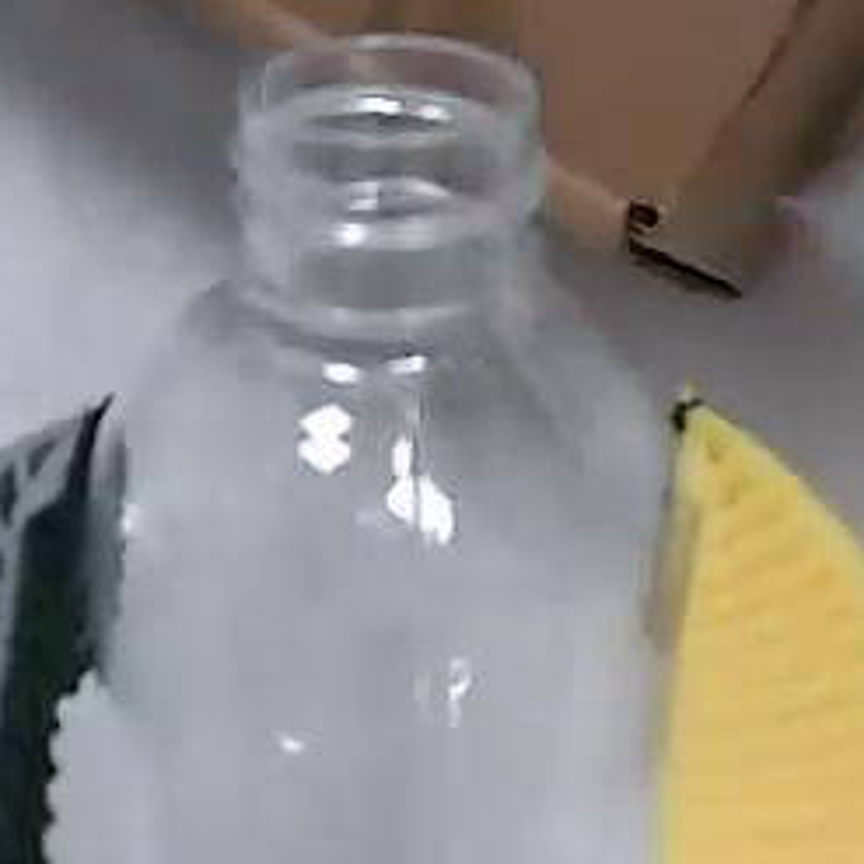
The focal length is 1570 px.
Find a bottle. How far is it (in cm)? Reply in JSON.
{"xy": [383, 466], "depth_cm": 13.3}
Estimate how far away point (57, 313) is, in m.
0.243
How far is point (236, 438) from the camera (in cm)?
13.5
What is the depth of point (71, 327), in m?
0.241
